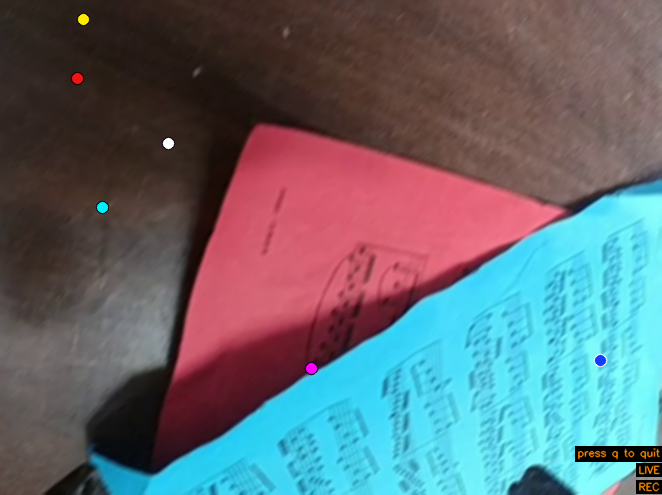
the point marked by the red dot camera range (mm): 114
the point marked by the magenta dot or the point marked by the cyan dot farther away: point marked by the magenta dot
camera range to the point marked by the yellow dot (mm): 110
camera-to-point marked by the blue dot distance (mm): 238
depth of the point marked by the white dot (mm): 129
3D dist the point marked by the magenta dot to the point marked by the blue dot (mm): 161
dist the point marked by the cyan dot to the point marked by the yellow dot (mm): 49
